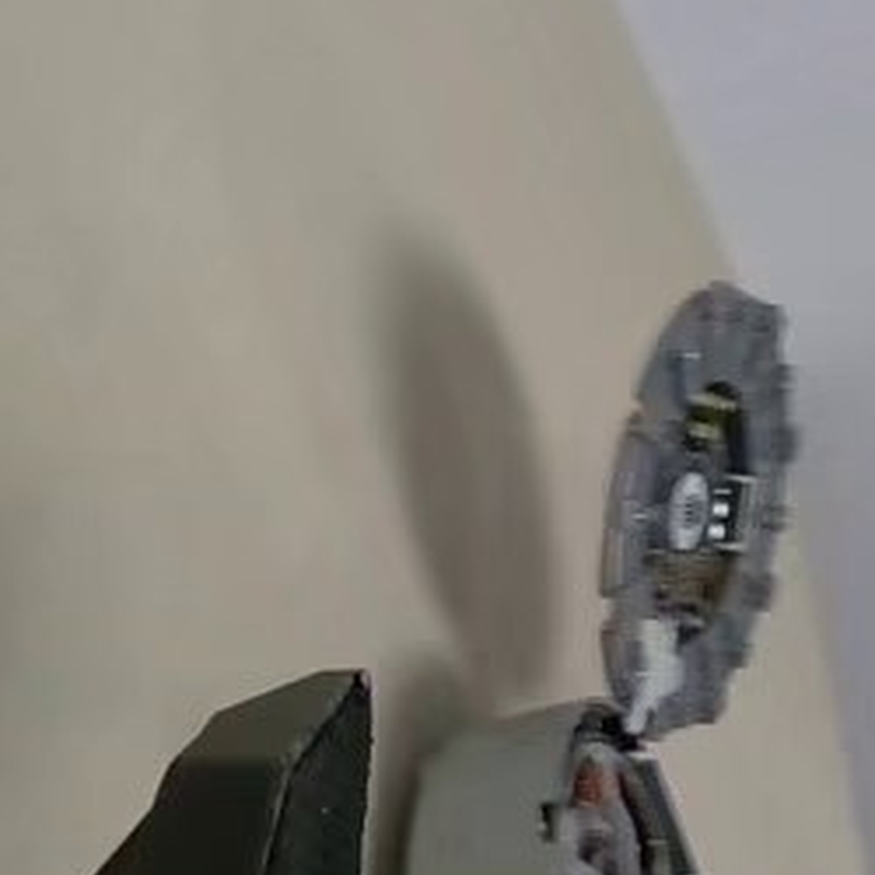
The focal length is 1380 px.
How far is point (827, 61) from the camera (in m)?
0.599
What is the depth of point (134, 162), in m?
0.163
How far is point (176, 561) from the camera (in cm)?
15.4
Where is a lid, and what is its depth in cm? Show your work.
Pixel: (694, 498)
Edges: (655, 736), (737, 289)
Size in pixels = √((737 - 655)² + (736 - 289)²) = 454 px
True size ≈ 7.3 cm
Distance from the camera = focal length × true size / size in pixels = 1380 × 7.3 / 454 = 22.2 cm
